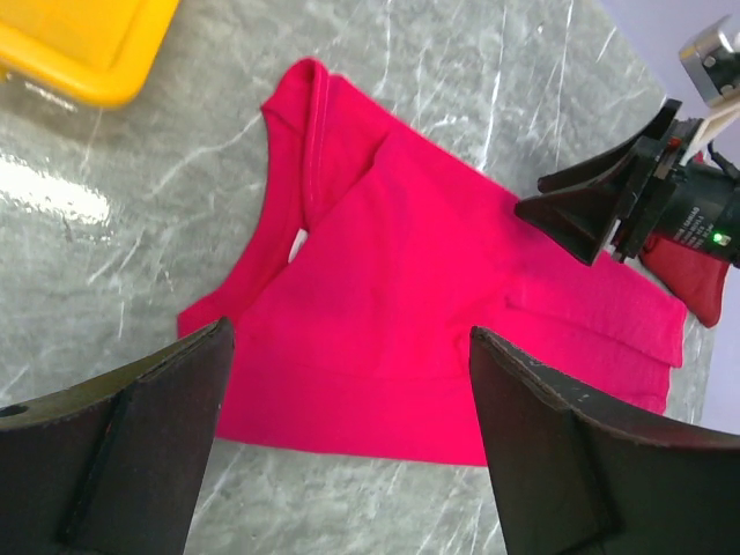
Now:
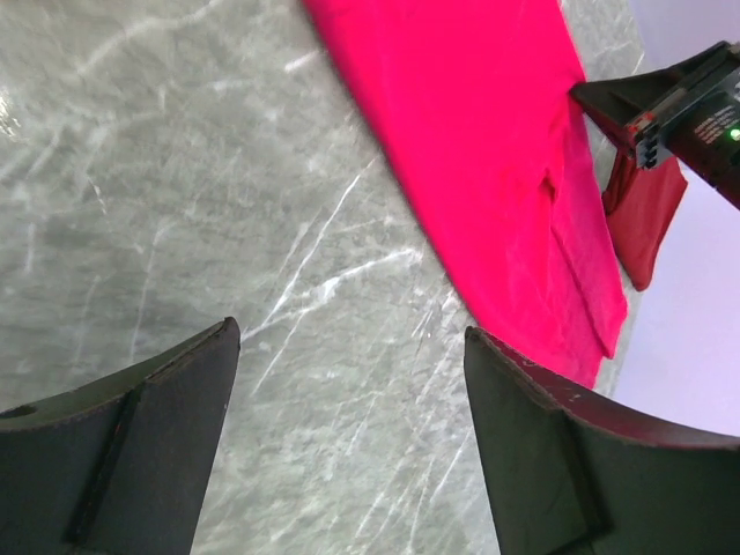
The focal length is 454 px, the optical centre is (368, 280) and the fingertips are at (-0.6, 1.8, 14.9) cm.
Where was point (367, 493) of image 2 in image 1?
[413, 534]
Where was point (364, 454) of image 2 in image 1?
[406, 495]
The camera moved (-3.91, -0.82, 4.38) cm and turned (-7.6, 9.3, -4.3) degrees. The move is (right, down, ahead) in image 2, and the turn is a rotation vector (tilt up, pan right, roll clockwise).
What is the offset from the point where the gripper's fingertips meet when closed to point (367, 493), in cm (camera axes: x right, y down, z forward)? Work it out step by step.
In image 1: (413, 534)
Lens distortion: small
Without the rotation = (413, 534) rotated by (7.6, -9.3, 4.3) degrees = (323, 460)
Parallax in x = 323 − 367 = -44 px
Pixels from centre = 323 − 368 = -45 px
Depth = (focal length × move right − pixels from centre × move ahead) ÷ parallax = (454 × (-3.91) − (-45) × 4.38) ÷ (-44) = (-1775.14 − (-197.1)) ÷ (-44) = -1578.04 ÷ (-44) = 35.9 cm
Right of the camera = (x − centre x) × depth ÷ focal length = (367 − 368) × 35.9 ÷ 454 = -0.1 cm
Down from the camera = (y − centre y) × depth ÷ focal length = (493 − 280) × 35.9 ÷ 454 = 16.8 cm
From the fingertips = (right, down, depth) − fingertips = (-0.1, 16.8, 35.9) − (-0.6, 1.8, 14.9) = (0.5, 15.0, 21.0) cm
Is that point where the fingertips would close? no
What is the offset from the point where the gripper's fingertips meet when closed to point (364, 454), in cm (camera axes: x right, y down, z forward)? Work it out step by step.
In image 1: (406, 495)
Lens distortion: small
Without the rotation = (406, 495) rotated by (7.6, -9.3, 4.3) degrees = (319, 425)
Parallax in x = 319 − 364 = -45 px
Pixels from centre = 319 − 368 = -49 px
Depth = (focal length × move right − pixels from centre × move ahead) ÷ parallax = (454 × (-3.91) − (-49) × 4.38) ÷ (-45) = (-1775.14 − (-214.62)) ÷ (-45) = -1560.52 ÷ (-45) = 34.7 cm
Right of the camera = (x − centre x) × depth ÷ focal length = (364 − 368) × 34.7 ÷ 454 = -0.3 cm
Down from the camera = (y − centre y) × depth ÷ focal length = (454 − 280) × 34.7 ÷ 454 = 13.3 cm
From the fingertips = (right, down, depth) − fingertips = (-0.3, 13.3, 34.7) − (-0.6, 1.8, 14.9) = (0.3, 11.5, 19.8) cm
Is that point where the fingertips would close? no
